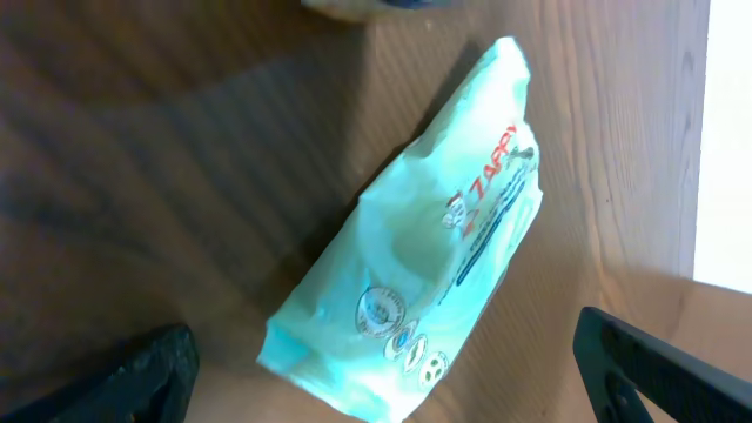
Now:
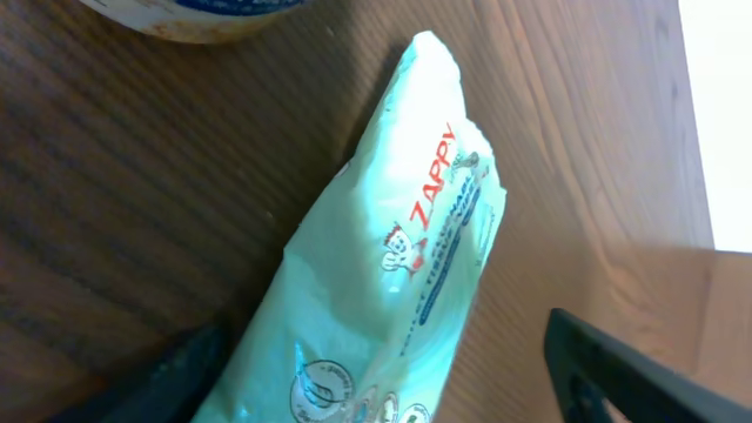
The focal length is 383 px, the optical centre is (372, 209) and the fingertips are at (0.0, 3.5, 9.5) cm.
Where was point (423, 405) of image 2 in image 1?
[445, 355]
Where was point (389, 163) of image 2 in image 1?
[460, 141]
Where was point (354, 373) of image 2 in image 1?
[406, 302]
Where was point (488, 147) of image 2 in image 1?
[536, 148]
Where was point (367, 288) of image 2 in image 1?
[426, 238]
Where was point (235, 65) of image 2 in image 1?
[361, 42]
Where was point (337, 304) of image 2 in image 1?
[400, 247]
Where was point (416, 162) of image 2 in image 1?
[482, 145]
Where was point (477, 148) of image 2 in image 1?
[532, 145]
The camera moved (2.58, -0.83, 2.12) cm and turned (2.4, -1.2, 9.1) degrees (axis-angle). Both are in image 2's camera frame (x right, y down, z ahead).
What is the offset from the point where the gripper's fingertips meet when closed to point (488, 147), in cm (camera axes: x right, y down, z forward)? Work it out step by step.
In image 1: (536, 148)
Lens distortion: small
Corrected for the turn = (536, 148) rotated by (-2.4, 1.2, -9.1) degrees = (534, 138)
Shift in x = 534 − 488 = 46 px
Pixels from centre = 534 − 372 = 162 px
Depth = (focal length × move right − pixels from centre × move ahead) / shift = (383 × 2.58 − 162 × 2.12) / 46 = (988.14 − 343.44) / 46 = 644.7 / 46 = 14.0 cm
Right of the camera = (x − centre x) × depth / focal length = (488 − 372) × 14.0 / 383 = 4.2 cm
Down from the camera = (y − centre y) × depth / focal length = (147 − 209) × 14.0 / 383 = -2.3 cm
From the fingertips = (right, down, depth) − fingertips = (4.2, -2.3, 14.0) − (0.0, 3.5, 9.5) = (4.2, -5.8, 4.5) cm
Between the fingers? no
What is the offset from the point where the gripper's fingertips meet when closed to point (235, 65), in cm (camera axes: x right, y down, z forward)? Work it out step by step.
In image 1: (361, 42)
Lens distortion: small
Corrected for the turn = (361, 42) rotated by (-2.4, 1.2, -9.1) degrees = (345, 64)
Shift in x = 345 − 235 = 110 px
Pixels from centre = 345 − 372 = -27 px
Depth = (focal length × move right − pixels from centre × move ahead) / shift = (383 × 2.58 − (-27) × 2.12) / 110 = (988.14 − (-57.24)) / 110 = 1045.38 / 110 = 9.5 cm
Right of the camera = (x − centre x) × depth / focal length = (235 − 372) × 9.5 / 383 = -3.4 cm
Down from the camera = (y − centre y) × depth / focal length = (65 − 209) × 9.5 / 383 = -3.6 cm
From the fingertips = (right, down, depth) − fingertips = (-3.4, -3.6, 9.5) − (0.0, 3.5, 9.5) = (-3.4, -7.1, 0.0) cm
Between the fingers? no
